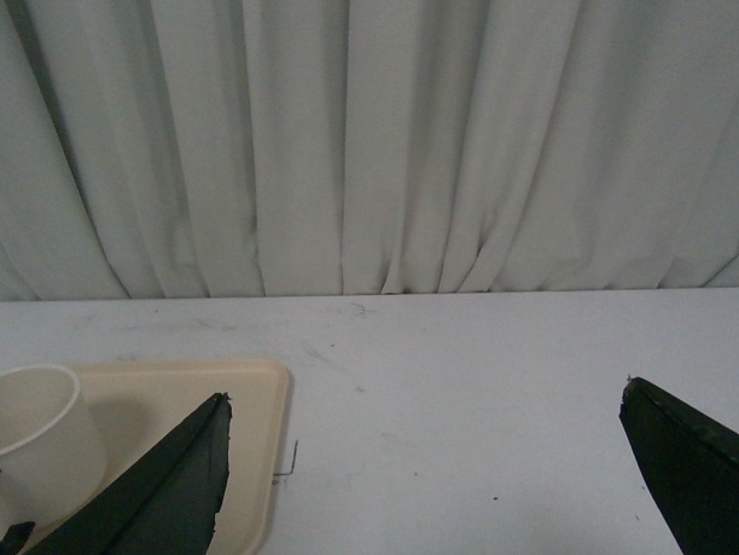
Compute the depth of pixel (x=108, y=457) in camera coordinates. Reply in plain English.
Looking through the camera, pixel (x=108, y=457) is about 402 mm away.
Compute the depth of pixel (x=15, y=456) in camera coordinates. Reply in plain English.
The camera depth at pixel (x=15, y=456) is 301 mm.
Need to know if pixel (x=527, y=304) is further from the camera than pixel (x=593, y=142).
yes
